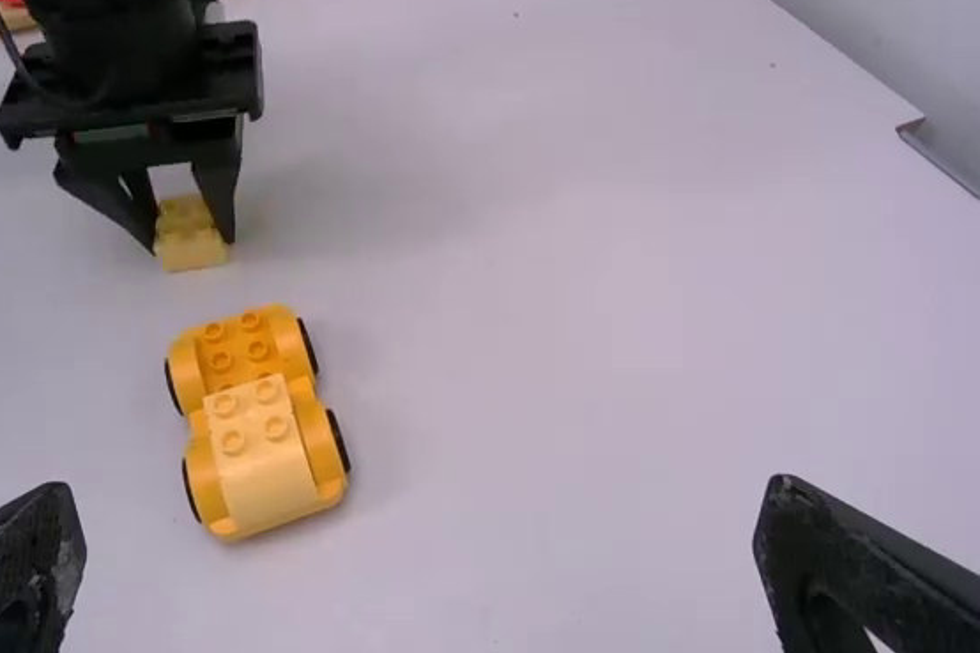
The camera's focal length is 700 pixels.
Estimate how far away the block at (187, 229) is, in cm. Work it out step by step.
Real size: about 3.7 cm
Edge pixels: (182, 196), (194, 268)
Apparent size = sqrt((194 - 182)^2 + (268 - 196)^2) = 73 px
Distance from the camera = focal length * real size / apparent size = 700 * 3.7 / 73 = 35.5 cm
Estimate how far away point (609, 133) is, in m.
0.411
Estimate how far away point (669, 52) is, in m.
0.461
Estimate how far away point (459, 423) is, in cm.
29.8
